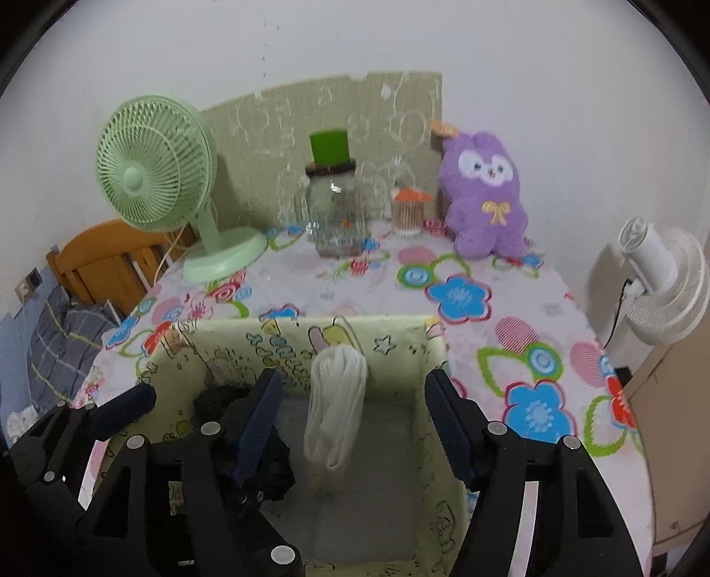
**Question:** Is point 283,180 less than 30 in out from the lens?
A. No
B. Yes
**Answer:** B

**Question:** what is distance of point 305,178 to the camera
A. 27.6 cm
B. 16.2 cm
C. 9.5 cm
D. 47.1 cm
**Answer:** D

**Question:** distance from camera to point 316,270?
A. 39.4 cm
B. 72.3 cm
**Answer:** A

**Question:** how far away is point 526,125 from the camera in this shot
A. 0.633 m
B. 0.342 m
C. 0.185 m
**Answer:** B

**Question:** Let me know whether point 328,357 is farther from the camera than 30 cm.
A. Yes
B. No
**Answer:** B

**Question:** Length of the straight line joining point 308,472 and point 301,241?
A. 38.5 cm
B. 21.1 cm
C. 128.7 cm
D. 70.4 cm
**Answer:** A

